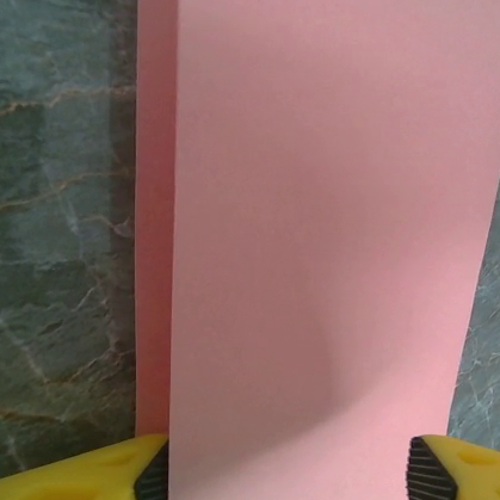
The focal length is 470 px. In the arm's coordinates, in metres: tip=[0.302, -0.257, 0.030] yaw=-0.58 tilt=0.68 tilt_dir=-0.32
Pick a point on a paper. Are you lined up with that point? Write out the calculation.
Paper: pixel (331, 233)
Where the gripper would land if it went straight down: (258, 425)
Error right in the picture ≈ 0.021 m
Error up in the picture ≈ 0.040 m
Picture right, in the arm's axes = (cos(yaw), sin(yaw)) = (cos(-0.58), sin(-0.58)) = (0.836, -0.548)
Picture up, in the arm's axes = (-sin(yaw), cos(yaw)) = (0.548, 0.836)
Move = error right × picture right + error up × picture up = 0.021 × (0.836, -0.548) + 0.040 × (0.548, 0.836) = (0.039, 0.022) m
Goal = tip + move = (0.302, -0.257) + (0.039, 0.022) = (0.341, -0.235) m
Length of the move = √(0.039² + 0.022²) = 0.045 m
Lined up (within 0.02 m)? 0.045 ≥ 0.02, so no
